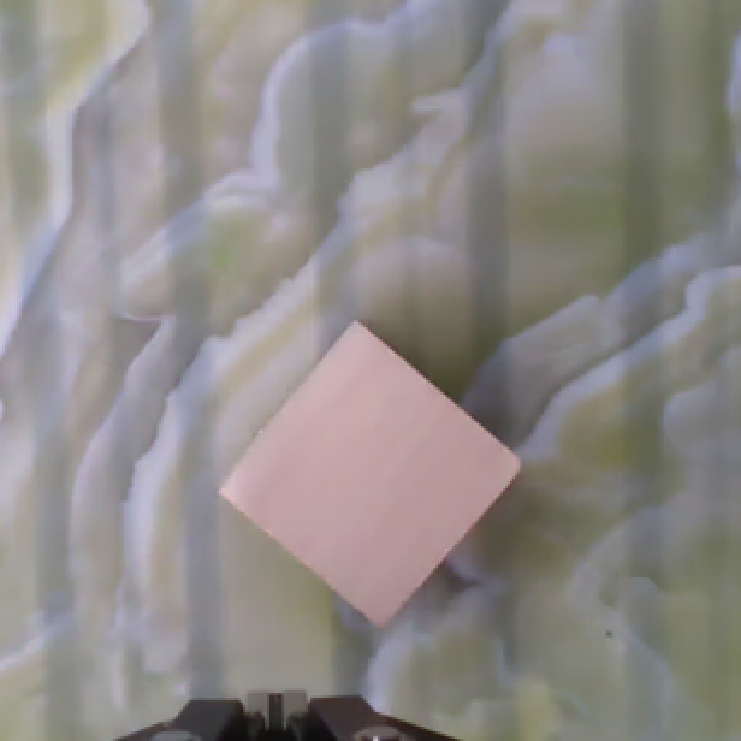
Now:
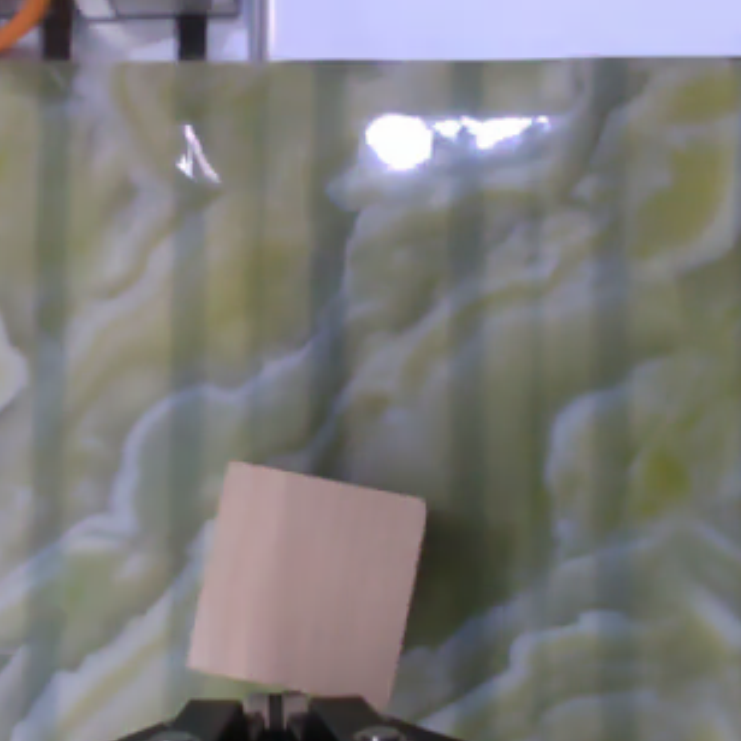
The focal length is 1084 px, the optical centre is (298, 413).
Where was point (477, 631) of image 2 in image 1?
[649, 276]
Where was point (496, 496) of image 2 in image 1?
[671, 129]
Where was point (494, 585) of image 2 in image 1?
[668, 226]
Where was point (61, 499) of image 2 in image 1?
[197, 156]
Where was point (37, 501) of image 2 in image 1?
[172, 159]
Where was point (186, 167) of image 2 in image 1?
out of view
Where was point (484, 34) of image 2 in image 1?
out of view
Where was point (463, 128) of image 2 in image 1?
out of view
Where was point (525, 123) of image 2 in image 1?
out of view
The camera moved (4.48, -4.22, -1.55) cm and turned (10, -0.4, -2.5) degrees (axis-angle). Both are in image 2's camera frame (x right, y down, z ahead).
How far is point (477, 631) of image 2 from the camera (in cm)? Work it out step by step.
Same point in image 1: (649, 276)
Lens distortion: small
With the camera's turn undone = (649, 276) rotated by (-10, 0.4, 2.5) degrees = (657, 481)
Shift in x = 657 - 477 = 180 px
Pixels from centre = 657 - 298 = 359 px
Depth = (focal length * move right - pixels from centre * move ahead) / shift = (1084 * 4.48 - 359 * (-1.55)) / 180 = (4856.32 - (-556.45)) / 180 = 5412.77 / 180 = 30.1 cm
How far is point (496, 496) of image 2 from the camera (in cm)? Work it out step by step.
Same point in image 1: (671, 129)
Lens distortion: small
With the camera's turn undone = (671, 129) rotated by (-10, 0.4, 2.5) degrees = (677, 340)
Shift in x = 677 - 496 = 181 px
Pixels from centre = 677 - 298 = 379 px
Depth = (focal length * move right - pixels from centre * move ahead) / shift = (1084 * 4.48 - 379 * (-1.55)) / 181 = (4856.32 - (-587.45)) / 181 = 5443.77 / 181 = 30.1 cm
